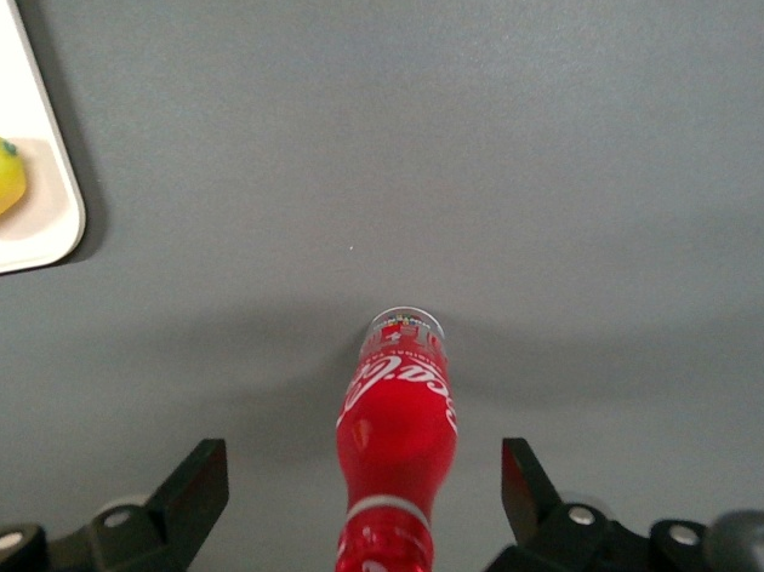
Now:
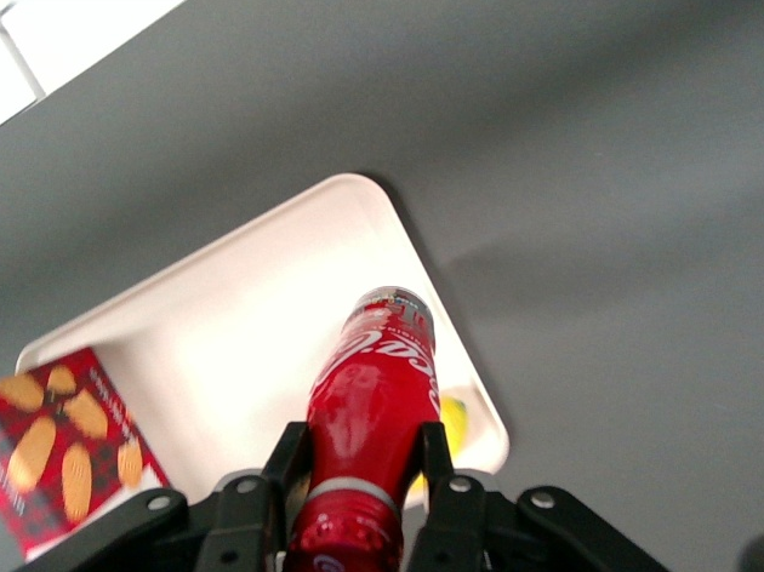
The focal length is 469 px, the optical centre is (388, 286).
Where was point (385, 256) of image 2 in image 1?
out of view
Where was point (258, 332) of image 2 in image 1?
out of view
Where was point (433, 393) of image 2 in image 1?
moved
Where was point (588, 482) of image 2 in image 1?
[176, 301]
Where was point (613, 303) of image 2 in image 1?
[237, 64]
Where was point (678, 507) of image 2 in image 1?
[276, 356]
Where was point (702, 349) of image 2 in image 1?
[335, 158]
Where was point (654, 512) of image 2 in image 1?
[248, 356]
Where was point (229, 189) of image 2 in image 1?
out of view
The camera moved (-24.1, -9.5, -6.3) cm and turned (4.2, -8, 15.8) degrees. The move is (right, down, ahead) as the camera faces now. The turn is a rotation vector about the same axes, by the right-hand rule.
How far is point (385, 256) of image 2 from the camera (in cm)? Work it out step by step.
In image 1: out of view, so can't triangulate
Estimated depth ≈ 35.2 cm
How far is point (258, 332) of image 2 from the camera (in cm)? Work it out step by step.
In image 1: out of view, so can't triangulate
Estimated depth ≈ 37.3 cm
